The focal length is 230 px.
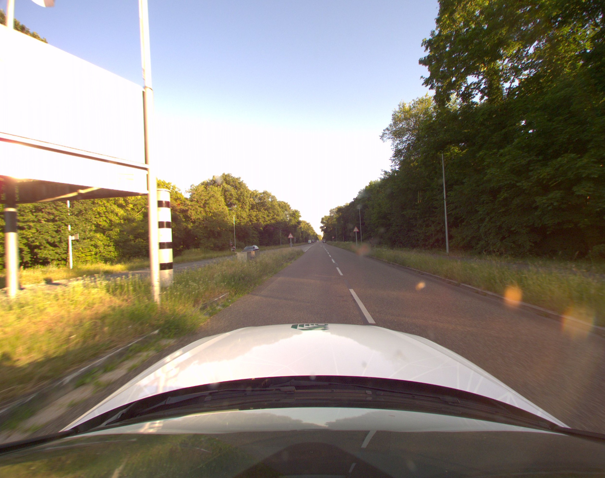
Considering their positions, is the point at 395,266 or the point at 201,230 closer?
the point at 395,266

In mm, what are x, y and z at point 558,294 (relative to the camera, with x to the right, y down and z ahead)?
(5248, 1170, 4722)

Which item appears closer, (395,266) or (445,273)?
(445,273)

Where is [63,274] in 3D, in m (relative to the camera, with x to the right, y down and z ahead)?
(-17.22, 2.55, 16.03)

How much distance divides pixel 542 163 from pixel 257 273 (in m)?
13.7

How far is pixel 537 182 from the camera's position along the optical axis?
10.4m

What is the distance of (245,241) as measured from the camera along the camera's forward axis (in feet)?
205

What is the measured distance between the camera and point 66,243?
2054 cm

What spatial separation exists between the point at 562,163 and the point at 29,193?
58.7 ft

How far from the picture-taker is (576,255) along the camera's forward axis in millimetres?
10969

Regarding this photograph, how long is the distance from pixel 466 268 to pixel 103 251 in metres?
31.0

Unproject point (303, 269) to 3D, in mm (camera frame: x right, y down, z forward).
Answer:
(-158, 1713, 12207)

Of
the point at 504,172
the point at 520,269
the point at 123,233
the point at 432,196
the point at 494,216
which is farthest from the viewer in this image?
the point at 123,233

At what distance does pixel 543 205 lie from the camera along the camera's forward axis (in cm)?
960

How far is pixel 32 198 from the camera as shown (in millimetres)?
4937

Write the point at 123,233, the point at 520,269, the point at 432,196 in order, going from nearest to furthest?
the point at 520,269 < the point at 432,196 < the point at 123,233

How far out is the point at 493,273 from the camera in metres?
5.99

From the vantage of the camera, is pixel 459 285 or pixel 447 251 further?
pixel 447 251

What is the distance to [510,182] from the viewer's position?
1101 centimetres

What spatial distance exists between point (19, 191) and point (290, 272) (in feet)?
28.6

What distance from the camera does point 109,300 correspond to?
5111 millimetres

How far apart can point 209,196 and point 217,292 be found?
1846 inches

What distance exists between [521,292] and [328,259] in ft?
47.2
